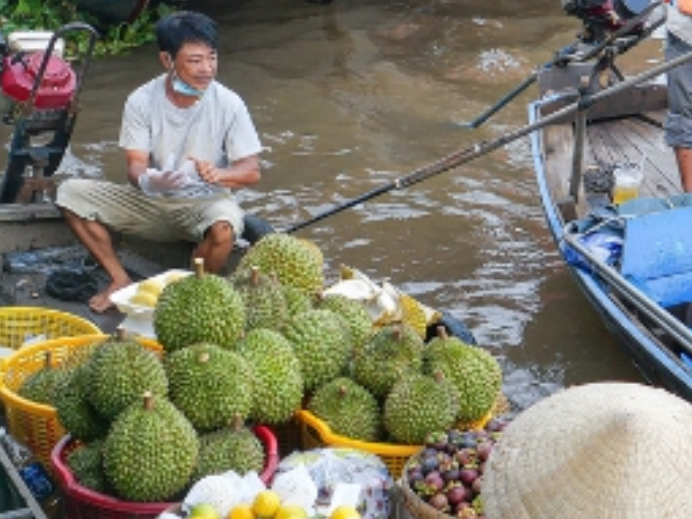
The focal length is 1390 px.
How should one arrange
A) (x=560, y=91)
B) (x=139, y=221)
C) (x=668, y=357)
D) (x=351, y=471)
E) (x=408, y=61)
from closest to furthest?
(x=351, y=471) < (x=668, y=357) < (x=139, y=221) < (x=560, y=91) < (x=408, y=61)

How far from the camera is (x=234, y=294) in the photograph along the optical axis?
456 centimetres

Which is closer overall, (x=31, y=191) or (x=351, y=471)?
(x=351, y=471)

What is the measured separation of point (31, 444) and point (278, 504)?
1.32m

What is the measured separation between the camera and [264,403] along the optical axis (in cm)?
433

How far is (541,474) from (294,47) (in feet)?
30.9

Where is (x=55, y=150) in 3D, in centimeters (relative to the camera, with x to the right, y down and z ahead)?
(-133, -50, 668)

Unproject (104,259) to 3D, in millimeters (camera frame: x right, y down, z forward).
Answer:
(-1010, 3, 6073)

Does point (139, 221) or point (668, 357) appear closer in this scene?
point (668, 357)

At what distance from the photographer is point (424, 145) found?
957 cm

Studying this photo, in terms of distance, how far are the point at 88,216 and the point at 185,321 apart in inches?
71.1

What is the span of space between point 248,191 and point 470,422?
4655 mm

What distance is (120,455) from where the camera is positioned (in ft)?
13.2

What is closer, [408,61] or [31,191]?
[31,191]

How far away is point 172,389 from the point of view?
426 centimetres

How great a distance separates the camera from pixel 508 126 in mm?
10091

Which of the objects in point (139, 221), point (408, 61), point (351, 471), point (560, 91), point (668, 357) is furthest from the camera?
point (408, 61)

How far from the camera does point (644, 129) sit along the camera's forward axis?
8043 mm

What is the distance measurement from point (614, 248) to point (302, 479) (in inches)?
99.2

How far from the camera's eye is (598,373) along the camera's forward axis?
6.81m

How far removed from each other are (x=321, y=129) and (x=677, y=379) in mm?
5052

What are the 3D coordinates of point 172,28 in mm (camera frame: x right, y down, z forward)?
(-687, -926, 5762)

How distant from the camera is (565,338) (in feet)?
23.4
